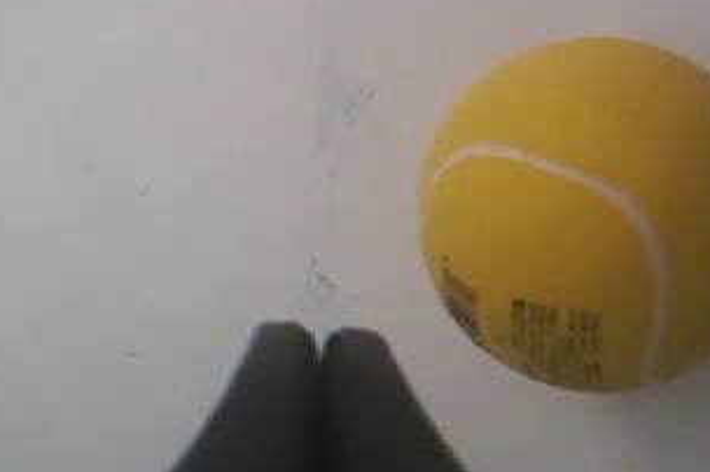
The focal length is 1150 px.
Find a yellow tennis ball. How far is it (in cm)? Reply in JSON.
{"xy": [606, 206], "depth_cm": 16.9}
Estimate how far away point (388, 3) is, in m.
0.24
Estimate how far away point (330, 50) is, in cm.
24.5
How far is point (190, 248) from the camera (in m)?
0.25
